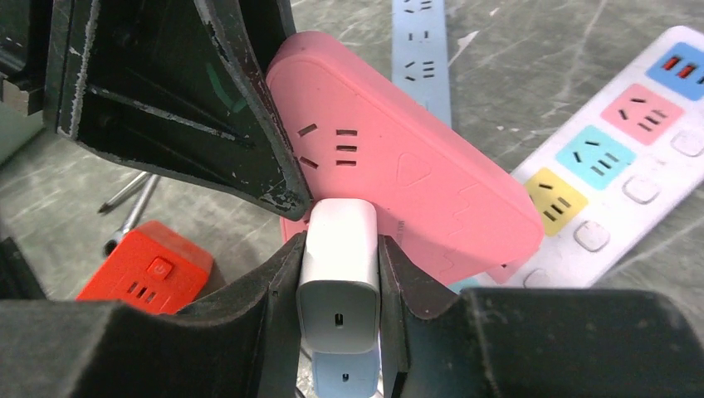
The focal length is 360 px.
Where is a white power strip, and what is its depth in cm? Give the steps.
Pixel: (612, 172)
Edges: (552, 135), (645, 234)
Size in the image = sqrt((645 - 552)^2 + (234 - 135)^2) = 136 px
Actual size ≈ 7.8 cm
Depth = focal length * actual size / size in the image = 360 * 7.8 / 136 = 20.6 cm
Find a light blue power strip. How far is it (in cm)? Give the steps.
Pixel: (418, 36)
Edges: (392, 65), (447, 61)
Size in the image = sqrt((447 - 392)^2 + (65 - 61)^2) = 55 px
Actual size ≈ 4.3 cm
Depth = focal length * actual size / size in the image = 360 * 4.3 / 55 = 28.1 cm
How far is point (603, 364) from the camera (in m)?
0.031
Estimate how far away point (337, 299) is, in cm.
11.4
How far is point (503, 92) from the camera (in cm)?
28.8
